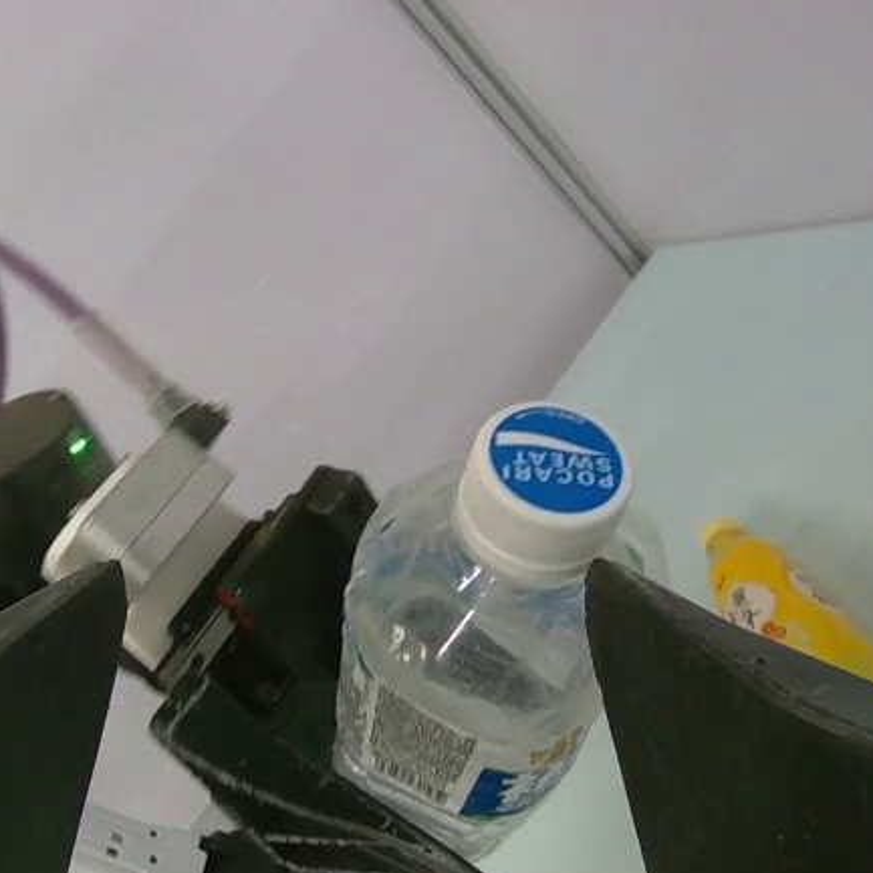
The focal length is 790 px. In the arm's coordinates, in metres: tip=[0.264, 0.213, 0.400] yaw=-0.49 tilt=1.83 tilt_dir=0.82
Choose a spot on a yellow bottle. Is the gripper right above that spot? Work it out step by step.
Yellow bottle: pixel (765, 595)
Where the gripper would land: (536, 725)
Error right in the image ≈ 0.030 m
Error up in the image ≈ 0.254 m
Image right, in the arm's axes = (cos(yaw), sin(yaw)) = (cos(-0.49), sin(-0.49)) = (0.882, -0.471)
Image up, in the arm's axes = (-sin(yaw), cos(yaw)) = (0.471, 0.882)
Move = error right × image right + error up × image up = 0.030 × (0.882, -0.471) + 0.254 × (0.471, 0.882) = (0.146, 0.210) m
New position = tip + move = (0.264, 0.213) + (0.146, 0.210) = (0.410, 0.423) m
Length of the move = √(0.146² + 0.210²) = 0.256 m
Lined up (within 0.02 m)? 0.256 ≥ 0.02, so no
